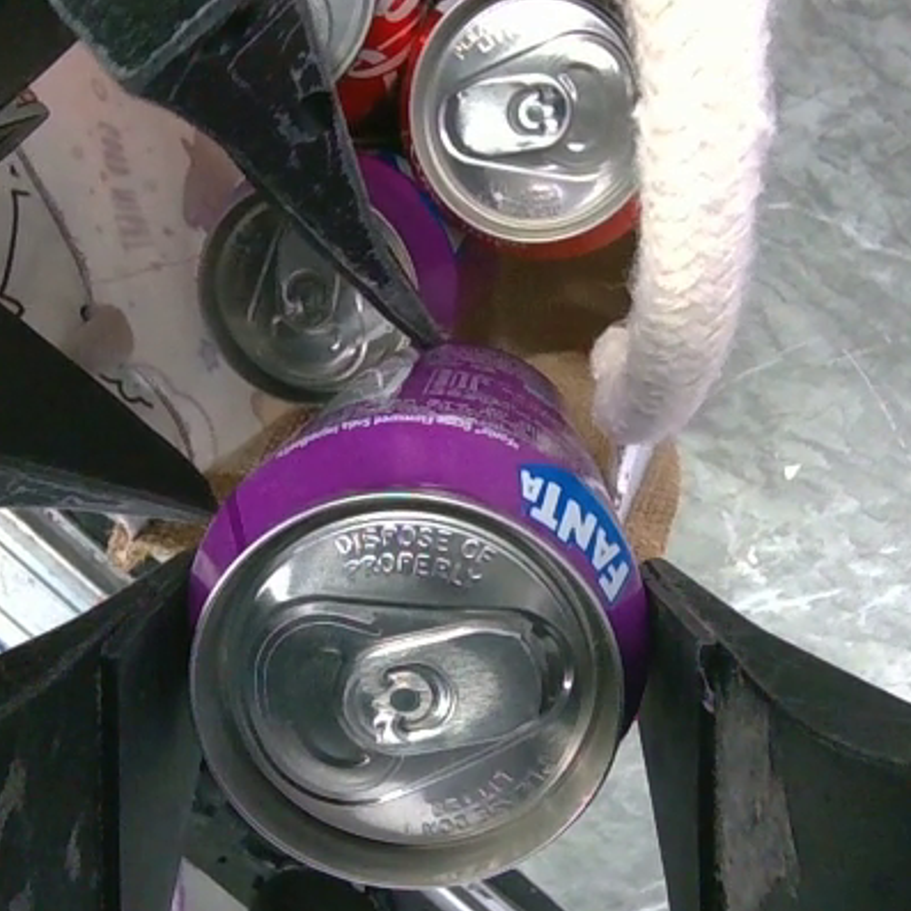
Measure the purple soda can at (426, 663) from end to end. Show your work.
Actual span: about 6.4 cm
Edges: (303, 431), (529, 855)
Span in pixels = sqrt((529 - 303)^2 + (855 - 431)^2) = 480 px
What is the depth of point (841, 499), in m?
0.323
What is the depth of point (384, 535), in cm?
10.7
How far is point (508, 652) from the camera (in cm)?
10.9
